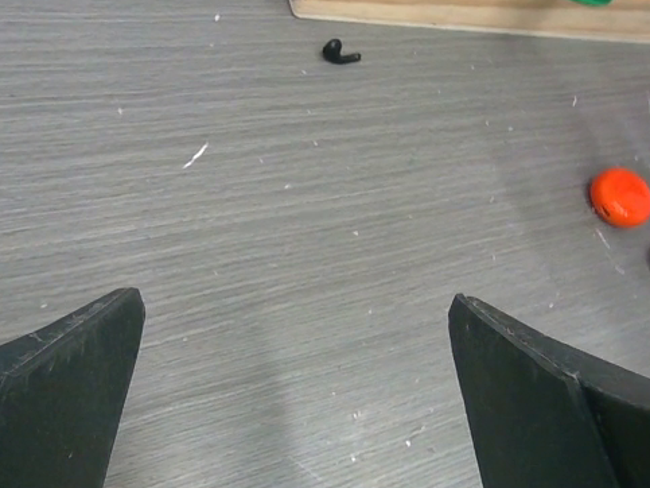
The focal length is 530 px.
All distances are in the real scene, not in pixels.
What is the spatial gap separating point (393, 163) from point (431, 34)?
0.480 ft

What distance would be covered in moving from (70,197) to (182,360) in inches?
4.48

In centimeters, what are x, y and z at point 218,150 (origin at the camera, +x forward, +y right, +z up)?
(33.8, -6.9, 6.0)

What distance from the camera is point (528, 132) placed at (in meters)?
0.44

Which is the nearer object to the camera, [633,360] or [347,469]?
[347,469]

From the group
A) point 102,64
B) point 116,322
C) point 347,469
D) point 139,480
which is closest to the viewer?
point 116,322

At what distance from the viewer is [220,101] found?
0.35 m

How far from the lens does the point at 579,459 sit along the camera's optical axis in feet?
0.27

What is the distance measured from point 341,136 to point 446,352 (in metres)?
0.16

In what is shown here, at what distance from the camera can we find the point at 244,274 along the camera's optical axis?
309 mm

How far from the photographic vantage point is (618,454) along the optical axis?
7.3 cm

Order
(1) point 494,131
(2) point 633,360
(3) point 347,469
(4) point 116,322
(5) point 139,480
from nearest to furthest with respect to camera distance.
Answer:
(4) point 116,322 → (5) point 139,480 → (3) point 347,469 → (2) point 633,360 → (1) point 494,131

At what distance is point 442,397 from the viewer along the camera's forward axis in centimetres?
31.6

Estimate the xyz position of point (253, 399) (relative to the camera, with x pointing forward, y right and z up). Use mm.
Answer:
(281, -38, -83)

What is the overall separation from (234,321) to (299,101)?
0.17 m

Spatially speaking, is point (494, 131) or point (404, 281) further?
point (494, 131)

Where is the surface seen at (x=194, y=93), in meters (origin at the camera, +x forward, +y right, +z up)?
(0.350, -0.088, 0.101)

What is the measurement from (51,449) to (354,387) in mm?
222

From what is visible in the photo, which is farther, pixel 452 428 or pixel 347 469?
pixel 452 428

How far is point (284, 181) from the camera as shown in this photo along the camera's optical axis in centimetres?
34.4

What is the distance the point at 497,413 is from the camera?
11.6 cm

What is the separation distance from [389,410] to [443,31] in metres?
0.32

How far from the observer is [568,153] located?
0.44m
